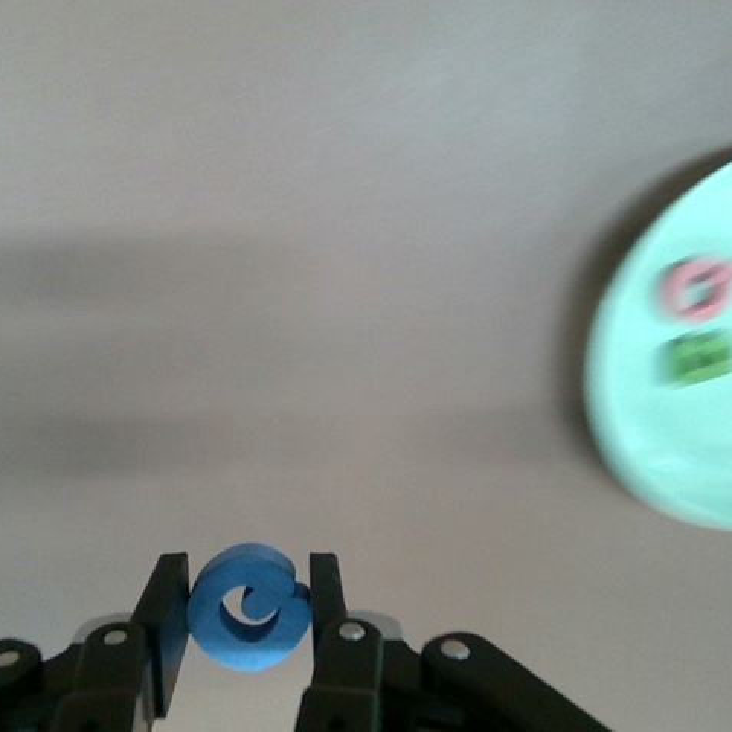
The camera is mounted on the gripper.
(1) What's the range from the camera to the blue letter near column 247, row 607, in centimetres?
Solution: That's 15.0 centimetres.
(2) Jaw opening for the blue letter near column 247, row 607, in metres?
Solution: Maybe 0.031 metres.
